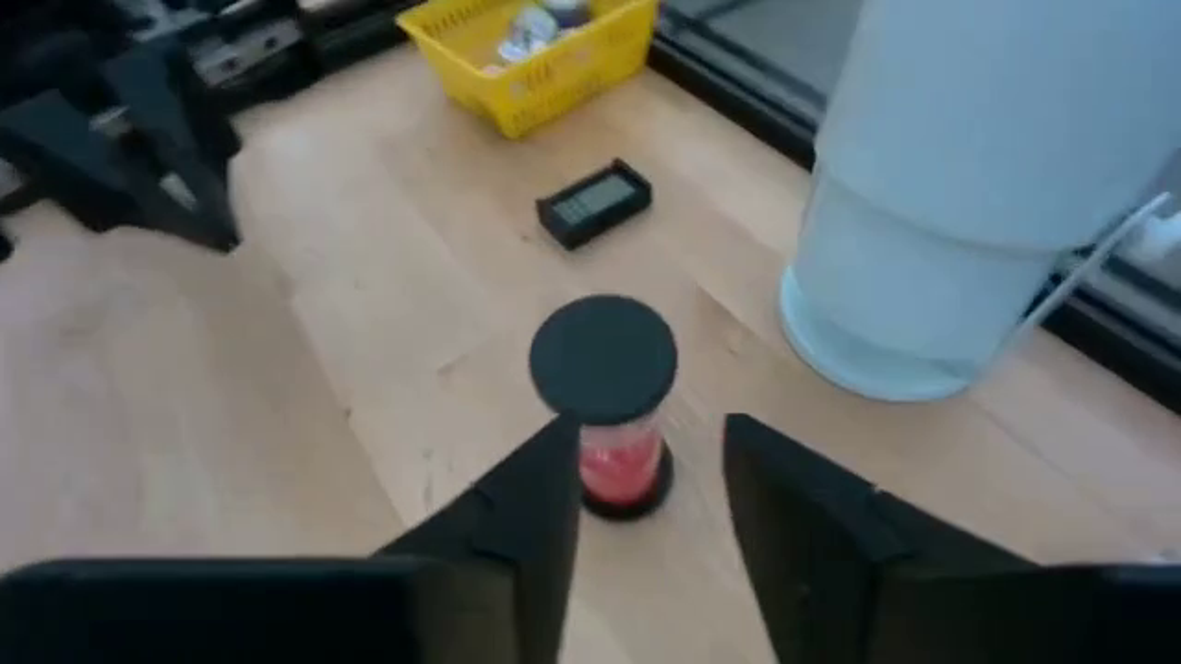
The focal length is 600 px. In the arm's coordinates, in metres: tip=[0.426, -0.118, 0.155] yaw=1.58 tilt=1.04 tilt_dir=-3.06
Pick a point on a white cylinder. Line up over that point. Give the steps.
White cylinder: pixel (1006, 176)
Going straight down, the gripper lands at: (668, 637)
Offset right in the image: about 0.110 m
Offset up in the image: about 0.094 m
Image right, in the arm's axes = (cos(yaw), sin(yaw)) = (cos(1.58), sin(1.58)) = (-0.009, 1.000)
Image up, in the arm's axes = (-sin(yaw), cos(yaw)) = (-1.000, -0.009)
Move = offset right * image right + offset up * image up = 0.110 * (-0.009, 1.000) + 0.094 * (-1.000, -0.009) = (-0.095, 0.109) m
Target = tip + move = (0.426, -0.118) + (-0.095, 0.109) = (0.331, -0.009) m
Distance to move = sqrt((-0.095)^2 + 0.109^2) = 0.145 m
Lined up already (within 0.02 m)? 0.145 >= 0.02, so no
